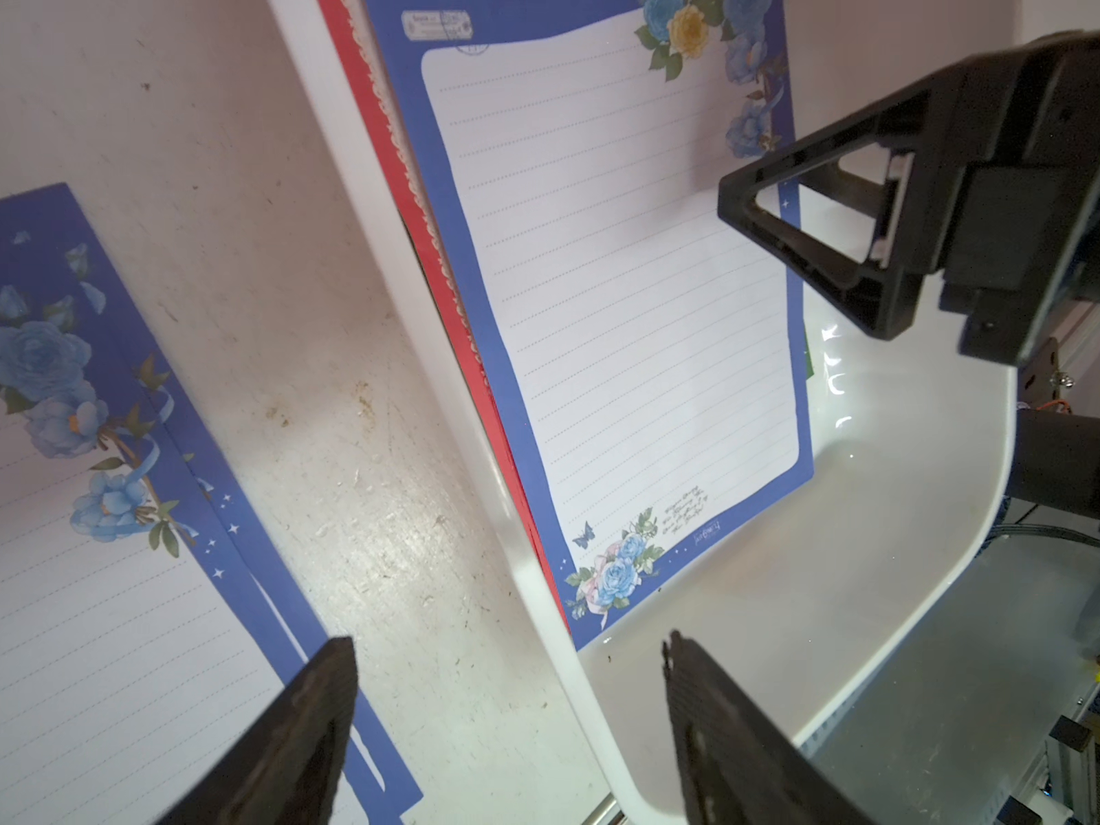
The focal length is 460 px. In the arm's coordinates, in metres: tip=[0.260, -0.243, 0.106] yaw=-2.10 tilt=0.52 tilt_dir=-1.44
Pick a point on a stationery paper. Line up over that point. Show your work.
Stationery paper: pixel (80, 625)
Spot straight below the gripper: (409, 508)
Offset right in the picture ≈ -0.103 m
Offset up in the picture ≈ -0.021 m
Picture right, in the arm's axes = (cos(yaw), sin(yaw)) = (cos(-2.10), sin(-2.10)) = (-0.505, -0.863)
Picture up, in the arm's axes = (-sin(yaw), cos(yaw)) = (0.863, -0.505)
Move = offset right × picture right + offset up × picture up = -0.103 × (-0.505, -0.863) + (-0.021) × (0.863, -0.505) = (0.034, 0.099) m
Target = tip + move = (0.260, -0.243) + (0.034, 0.099) = (0.294, -0.144) m
Length of the move = √(0.034² + 0.099²) = 0.105 m
Lined up before the move (within 0.02 m)? 0.105 ≥ 0.02, so no
